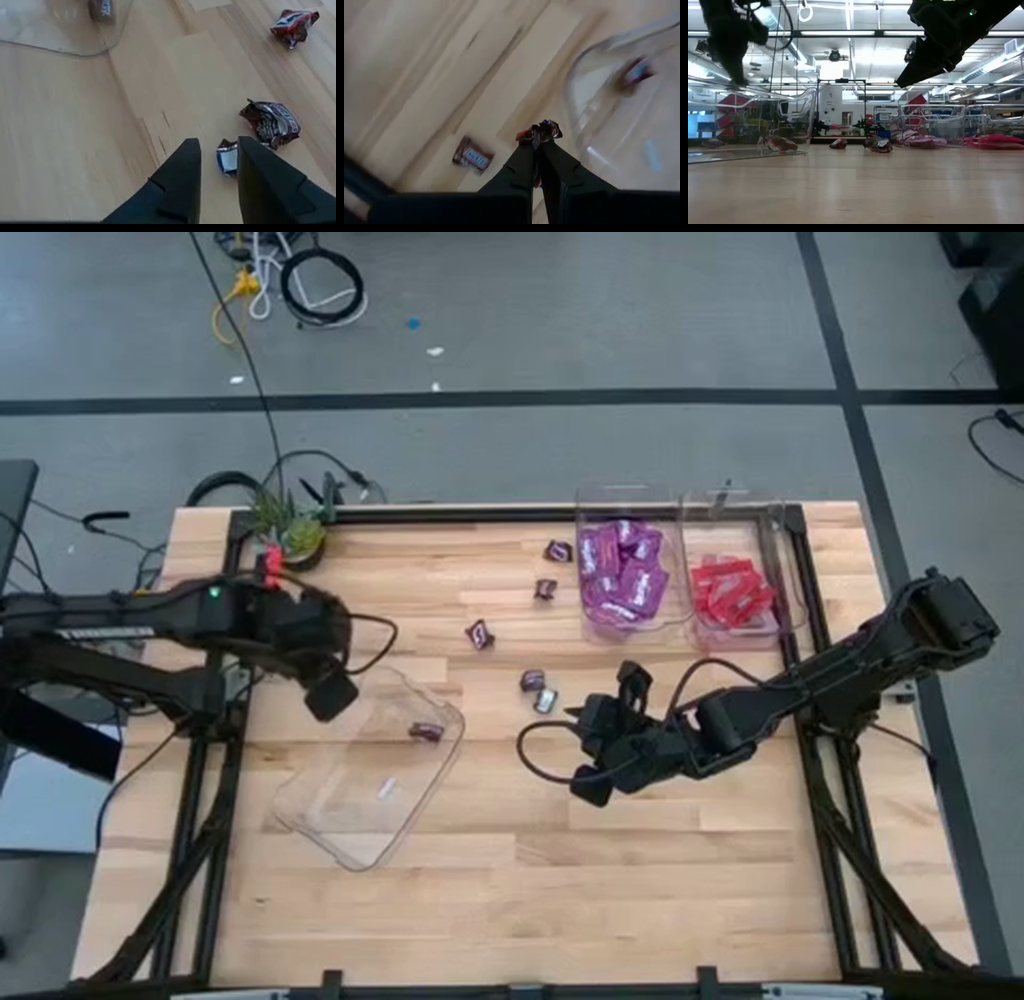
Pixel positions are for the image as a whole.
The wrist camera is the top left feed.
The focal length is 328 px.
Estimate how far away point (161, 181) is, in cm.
7.3
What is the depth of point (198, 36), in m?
0.30
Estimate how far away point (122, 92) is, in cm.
25.6
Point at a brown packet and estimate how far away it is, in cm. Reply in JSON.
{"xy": [272, 121], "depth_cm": 23.0}
